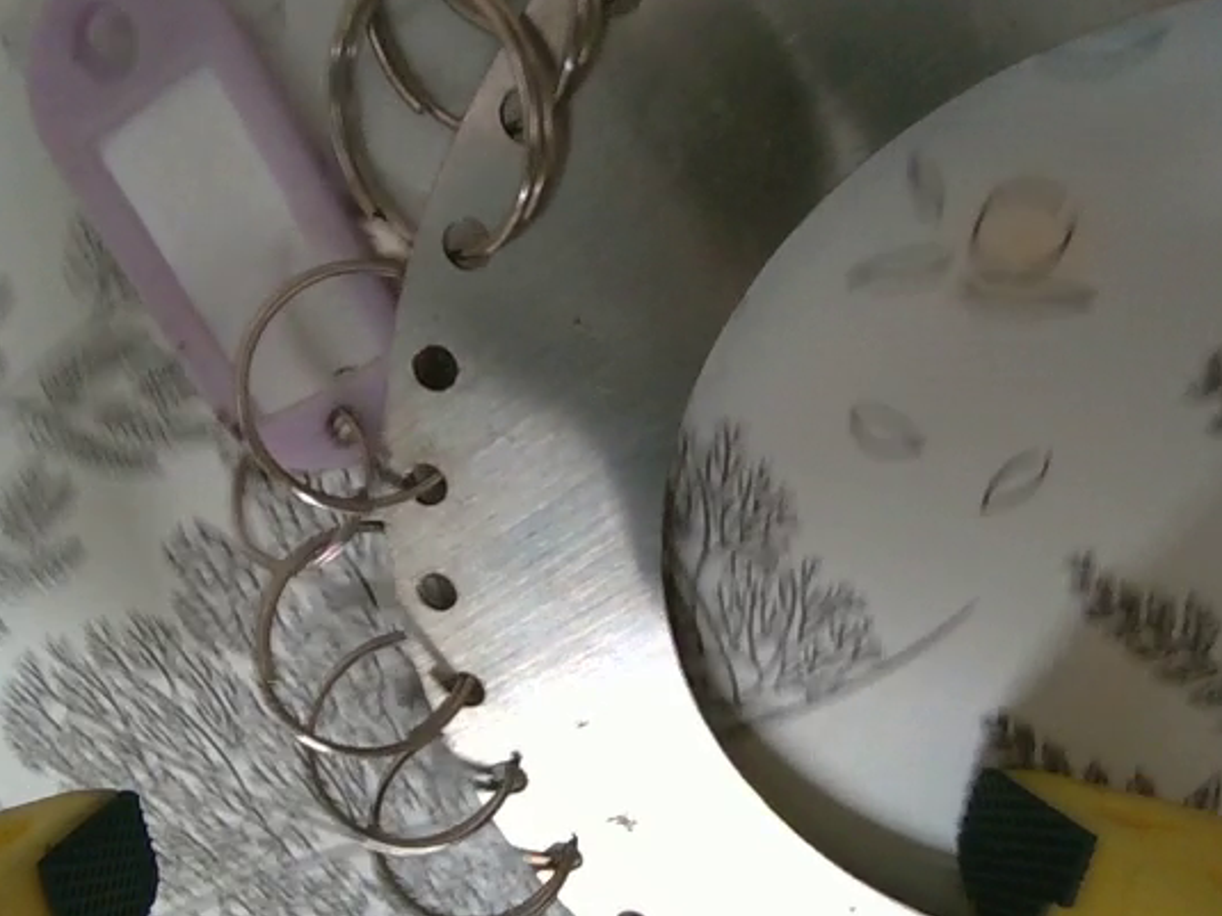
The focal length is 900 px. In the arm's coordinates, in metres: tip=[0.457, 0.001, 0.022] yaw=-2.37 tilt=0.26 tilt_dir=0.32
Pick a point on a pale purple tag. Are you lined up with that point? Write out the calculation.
Pale purple tag: at (202, 193)
Where the gripper would land: (573, 783)
Offset right in the image: about -0.036 m
Offset up in the image: about 0.064 m
Image right, in the arm's axes = (cos(yaw), sin(yaw)) = (cos(-2.37), sin(-2.37)) = (-0.717, -0.697)
Image up, in the arm's axes = (-sin(yaw), cos(yaw)) = (0.697, -0.717)
Move = offset right * image right + offset up * image up = -0.036 * (-0.717, -0.697) + 0.064 * (0.697, -0.717) = (0.070, -0.021) m
Target = tip + move = (0.457, 0.001) + (0.070, -0.021) = (0.527, -0.020) m
Length of the move = sqrt(0.070^2 + (-0.021)^2) = 0.073 m
Lined up (within 0.02 m)? 0.073 >= 0.02, so no
